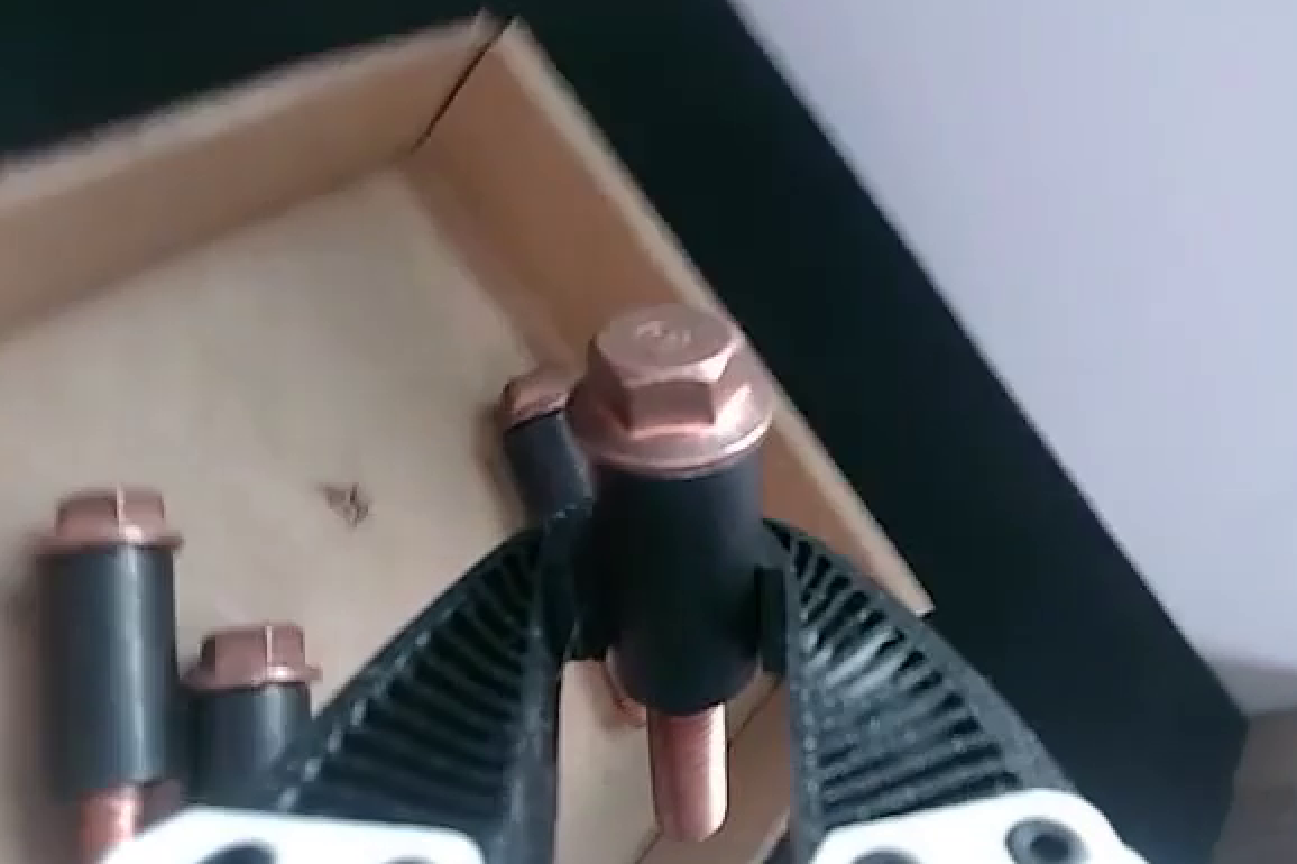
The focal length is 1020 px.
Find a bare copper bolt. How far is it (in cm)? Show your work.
Location: (685, 746)
Opposite edges: (685, 716), (692, 839)
Apparent size = sqrt((692 - 685)**2 + (839 - 716)**2) = 123 px
Actual size ~ 1.6 cm
Depth = focal length * actual size / apparent size = 1020 * 1.6 / 123 = 13.3 cm
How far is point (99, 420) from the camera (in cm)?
17.7
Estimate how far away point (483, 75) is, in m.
0.213
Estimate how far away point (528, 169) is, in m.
0.216
